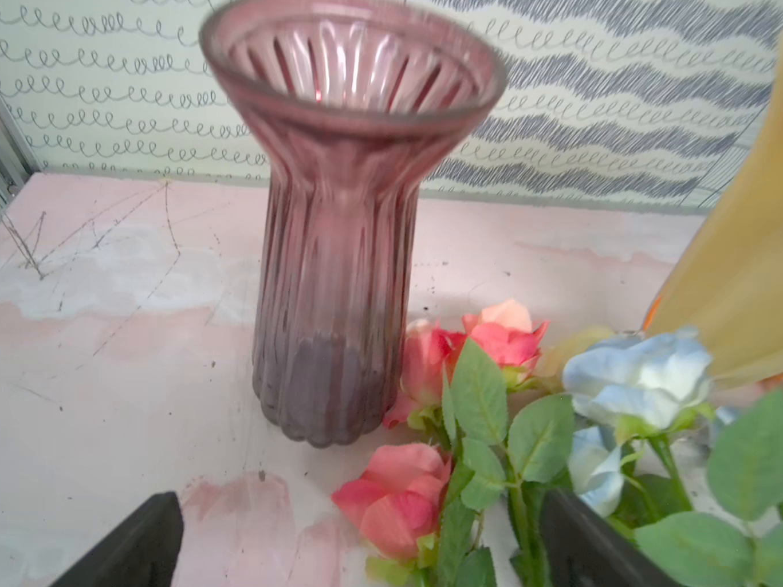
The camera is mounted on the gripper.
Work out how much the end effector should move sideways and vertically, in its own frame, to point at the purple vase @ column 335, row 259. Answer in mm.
10 millimeters to the left, then 32 millimeters up.
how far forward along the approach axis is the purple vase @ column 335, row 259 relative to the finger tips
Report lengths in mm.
77 millimeters.
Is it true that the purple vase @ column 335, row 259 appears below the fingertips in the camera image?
No.
